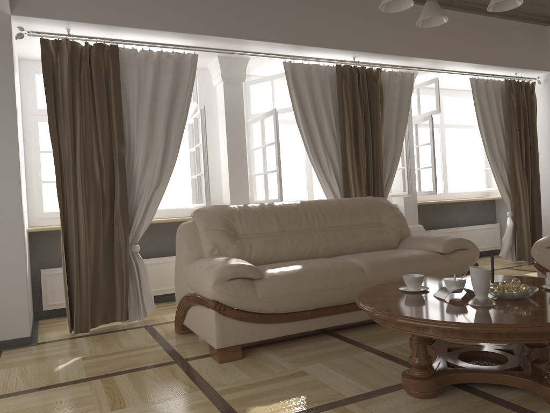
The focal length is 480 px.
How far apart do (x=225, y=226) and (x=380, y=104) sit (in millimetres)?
2382

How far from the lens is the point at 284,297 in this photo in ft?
9.26

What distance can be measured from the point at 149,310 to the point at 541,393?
113 inches

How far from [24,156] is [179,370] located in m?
2.72

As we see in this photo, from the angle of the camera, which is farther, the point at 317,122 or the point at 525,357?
the point at 317,122

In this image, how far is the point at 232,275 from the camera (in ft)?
8.89

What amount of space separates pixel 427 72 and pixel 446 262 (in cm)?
295

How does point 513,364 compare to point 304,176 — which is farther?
point 304,176

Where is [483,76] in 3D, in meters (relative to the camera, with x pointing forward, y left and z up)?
(5.56, -2.44, 1.52)

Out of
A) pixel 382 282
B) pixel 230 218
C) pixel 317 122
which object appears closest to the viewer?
pixel 382 282

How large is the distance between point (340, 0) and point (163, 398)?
3.83 m

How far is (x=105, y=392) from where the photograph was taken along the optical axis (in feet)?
7.72

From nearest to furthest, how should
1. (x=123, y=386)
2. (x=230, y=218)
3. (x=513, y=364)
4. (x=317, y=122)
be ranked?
(x=513, y=364) → (x=123, y=386) → (x=230, y=218) → (x=317, y=122)

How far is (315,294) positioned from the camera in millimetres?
2912

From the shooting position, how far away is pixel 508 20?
218 inches

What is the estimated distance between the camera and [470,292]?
229 centimetres

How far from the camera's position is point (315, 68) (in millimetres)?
4572

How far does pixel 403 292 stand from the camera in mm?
2403

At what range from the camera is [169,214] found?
478 cm

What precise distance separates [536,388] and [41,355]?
281 cm

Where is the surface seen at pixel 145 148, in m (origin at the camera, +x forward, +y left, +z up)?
(3.86, 1.05, 0.47)

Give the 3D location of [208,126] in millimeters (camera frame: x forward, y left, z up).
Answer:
(4858, 682, 814)

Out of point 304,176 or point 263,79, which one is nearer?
point 263,79
